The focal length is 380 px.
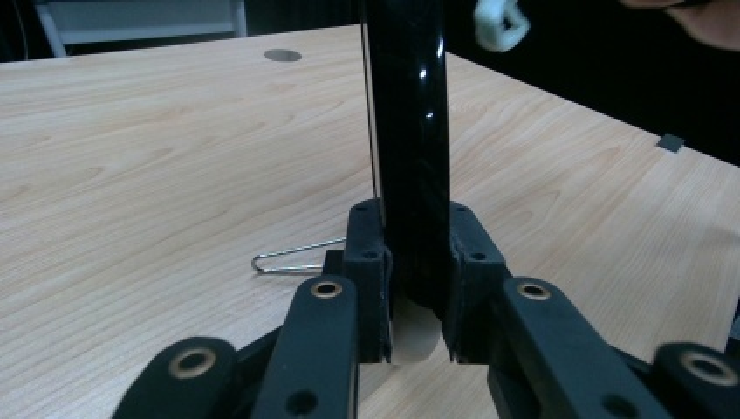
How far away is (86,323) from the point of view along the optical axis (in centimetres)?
18.1

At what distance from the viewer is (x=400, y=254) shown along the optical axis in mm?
82

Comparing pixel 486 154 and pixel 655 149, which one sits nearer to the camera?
pixel 486 154

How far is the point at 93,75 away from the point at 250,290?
0.333 metres

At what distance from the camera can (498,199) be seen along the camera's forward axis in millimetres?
304

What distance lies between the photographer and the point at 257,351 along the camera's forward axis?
6.5 centimetres

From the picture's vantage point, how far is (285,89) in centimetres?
41.4

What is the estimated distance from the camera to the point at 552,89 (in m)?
0.629

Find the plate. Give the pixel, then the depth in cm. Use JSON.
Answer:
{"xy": [405, 123], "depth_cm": 7.3}

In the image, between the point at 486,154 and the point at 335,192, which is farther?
the point at 486,154

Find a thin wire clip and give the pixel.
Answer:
[288,252]

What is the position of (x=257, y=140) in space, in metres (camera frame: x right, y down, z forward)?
(-0.098, -0.060, 0.327)

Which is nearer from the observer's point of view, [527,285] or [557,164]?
[527,285]

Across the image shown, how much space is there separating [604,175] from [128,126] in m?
0.431

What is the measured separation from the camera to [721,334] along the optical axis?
8.86 inches

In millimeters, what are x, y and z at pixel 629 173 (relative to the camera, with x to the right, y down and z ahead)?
(251, -36, 366)

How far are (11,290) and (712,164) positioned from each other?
0.597 meters

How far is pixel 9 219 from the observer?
0.736 ft

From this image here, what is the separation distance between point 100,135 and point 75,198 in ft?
0.267
